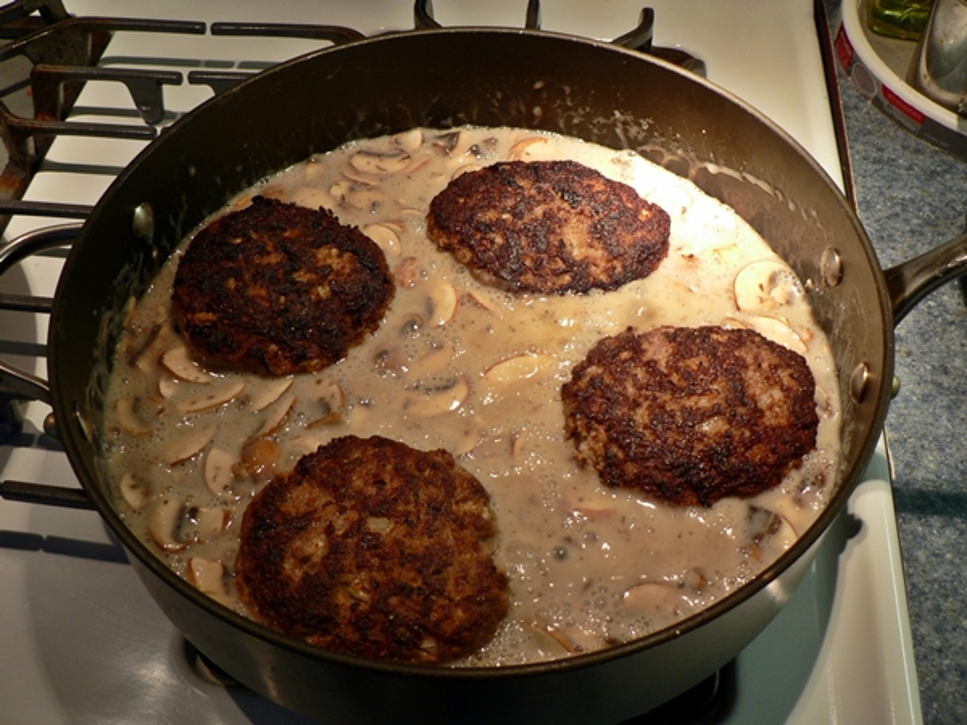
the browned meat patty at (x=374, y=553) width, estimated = 4 inches
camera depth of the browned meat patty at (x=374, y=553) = 20 inches
